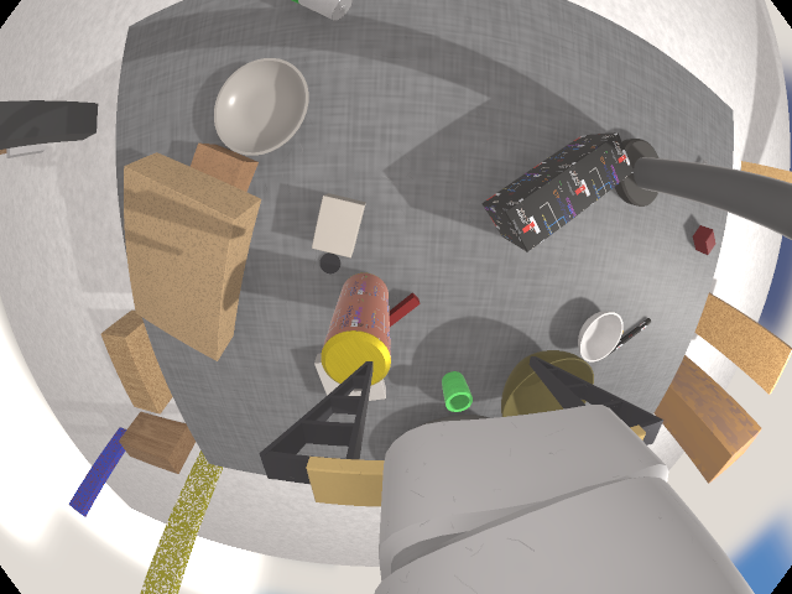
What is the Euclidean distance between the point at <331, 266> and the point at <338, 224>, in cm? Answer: 6.2
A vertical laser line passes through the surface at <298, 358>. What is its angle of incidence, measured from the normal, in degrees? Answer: 0
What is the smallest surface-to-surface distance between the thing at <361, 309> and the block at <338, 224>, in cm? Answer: 2.6
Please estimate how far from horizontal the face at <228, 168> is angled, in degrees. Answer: 0
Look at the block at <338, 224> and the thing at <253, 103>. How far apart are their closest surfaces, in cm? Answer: 6.5
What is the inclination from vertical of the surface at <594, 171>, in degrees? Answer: 90
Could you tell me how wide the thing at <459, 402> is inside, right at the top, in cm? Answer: 2.6
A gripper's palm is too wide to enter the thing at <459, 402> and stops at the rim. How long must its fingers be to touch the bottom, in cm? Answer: 4.1
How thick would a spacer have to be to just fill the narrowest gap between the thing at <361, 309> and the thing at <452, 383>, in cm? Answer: 12.9
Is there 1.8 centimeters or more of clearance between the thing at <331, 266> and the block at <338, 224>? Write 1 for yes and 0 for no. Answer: 0
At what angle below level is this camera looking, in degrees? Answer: 66
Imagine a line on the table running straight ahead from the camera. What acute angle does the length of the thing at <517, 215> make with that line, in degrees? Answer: 58
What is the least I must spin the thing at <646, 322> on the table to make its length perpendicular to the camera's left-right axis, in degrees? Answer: 63
